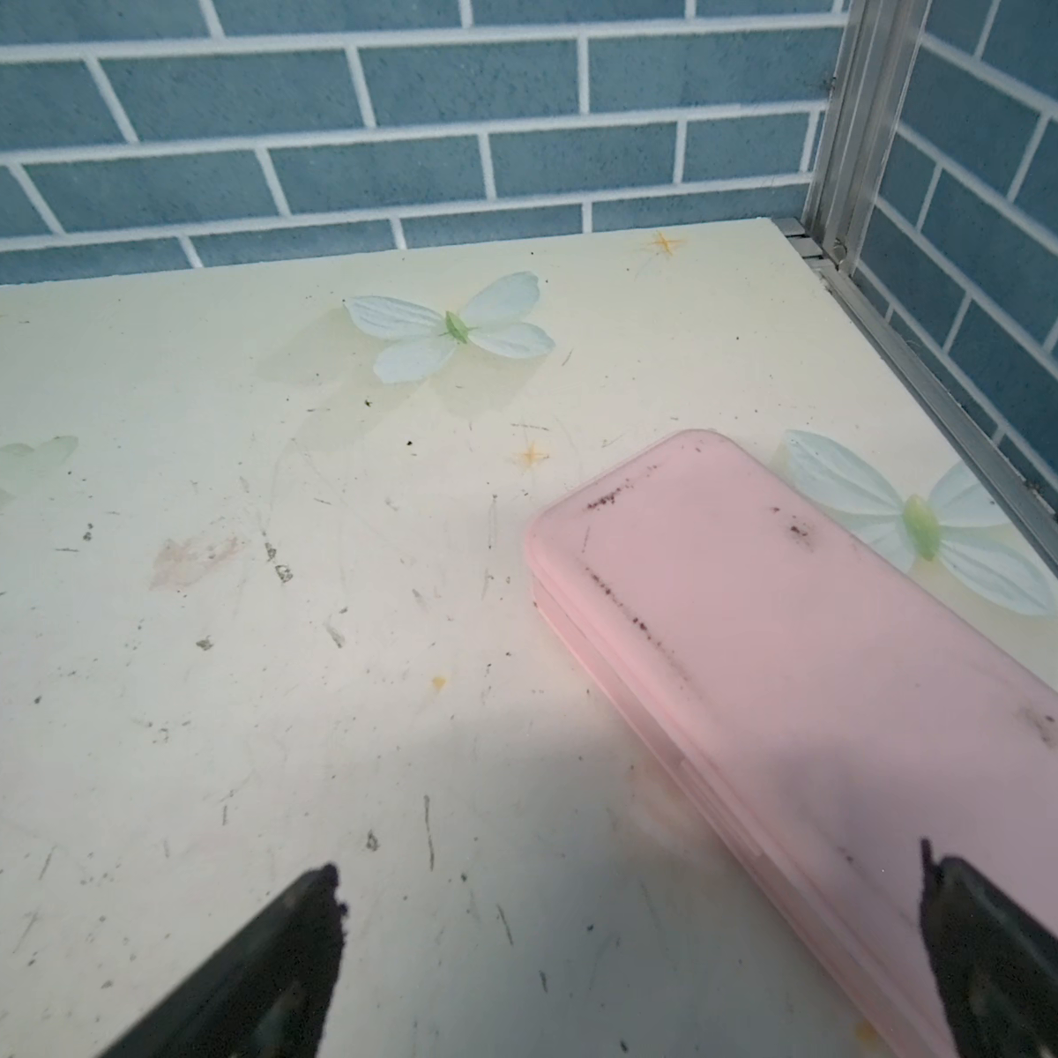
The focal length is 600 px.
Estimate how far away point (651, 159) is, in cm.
38.8
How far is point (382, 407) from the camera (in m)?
0.272
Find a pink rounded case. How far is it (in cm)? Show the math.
Position in the image: (862, 716)
Edge pixels: (796, 932), (1009, 656)
Apparent size = sqrt((1009 - 796)^2 + (932 - 656)^2) = 349 px
Actual size: about 8.8 cm
Depth = focal length * actual size / apparent size = 600 * 8.8 / 349 = 15.1 cm
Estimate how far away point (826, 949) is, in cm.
13.3
